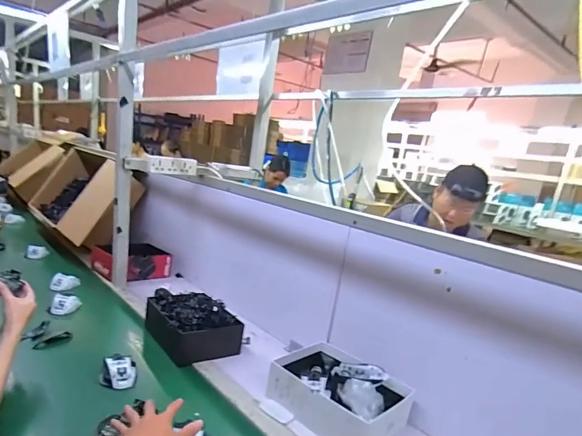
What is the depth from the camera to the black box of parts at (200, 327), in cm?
104.2
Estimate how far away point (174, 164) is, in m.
1.270
